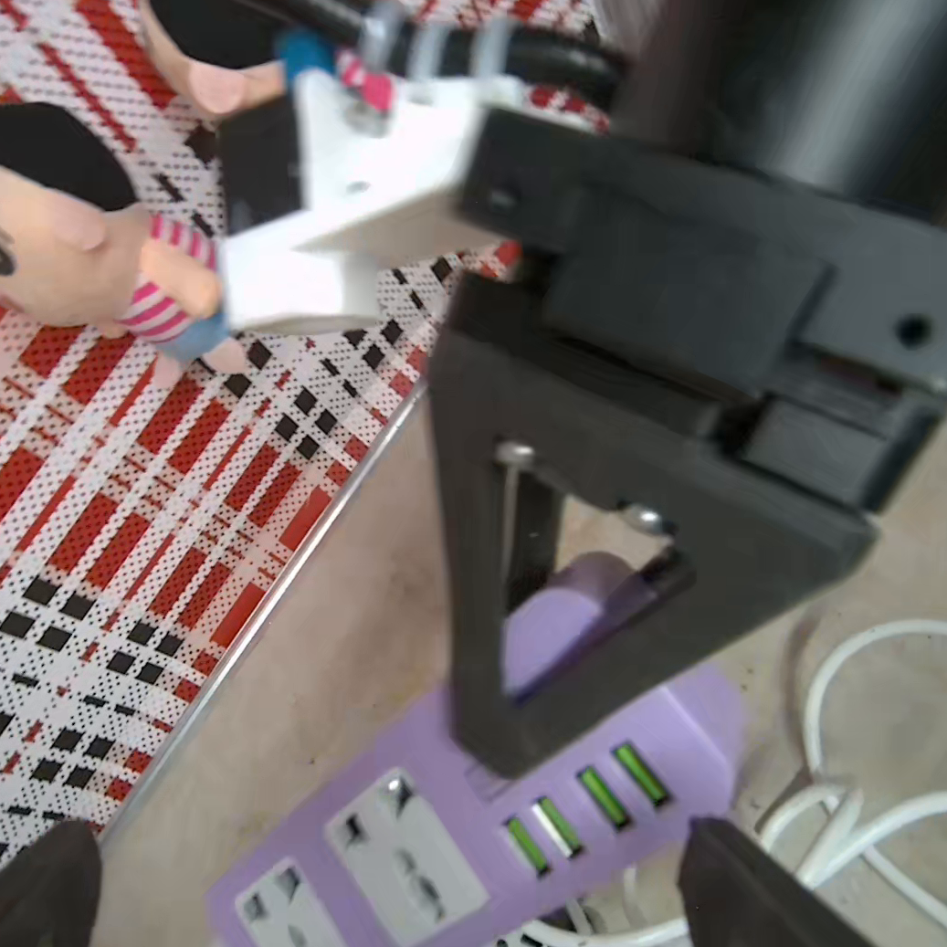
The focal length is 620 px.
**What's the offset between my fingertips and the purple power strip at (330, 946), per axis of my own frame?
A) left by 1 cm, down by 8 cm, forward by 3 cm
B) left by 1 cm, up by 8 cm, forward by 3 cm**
A

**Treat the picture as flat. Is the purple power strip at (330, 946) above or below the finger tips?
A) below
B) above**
A

